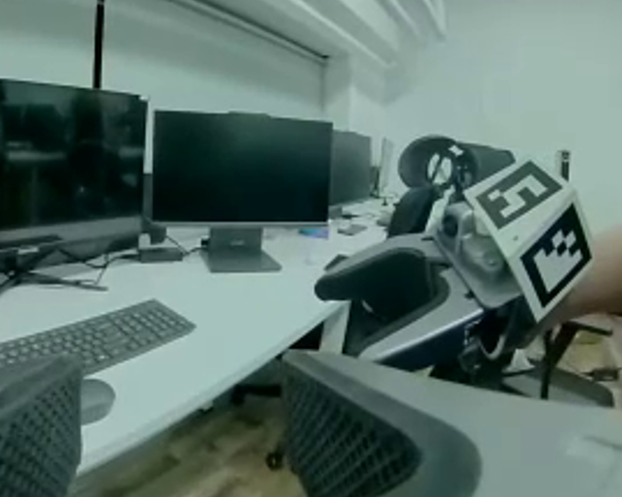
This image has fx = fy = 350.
Q1. Tell me the distance between point column 237, row 142 and the mouse at column 91, row 398. Use a full sentence.
A1. The actual distance between point column 237, row 142 and the mouse at column 91, row 398 is close to 74.5 cm.

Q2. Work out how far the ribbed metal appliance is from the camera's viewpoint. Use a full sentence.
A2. There isn't a ribbed metal appliance in this view.

Q3. In this image, which is closer: point column 389, row 28 or point column 299, row 45? Use a full sentence.
A3. The nearer to the camera, of point column 389, row 28 and point column 299, row 45, is point column 299, row 45.

Q4. Tell me how far into the scene the keyboard at column 68, row 343 sits, measured from the camera. Use a full sentence.
A4. The keyboard at column 68, row 343 lies at roughly 47.1 cm from the camera.

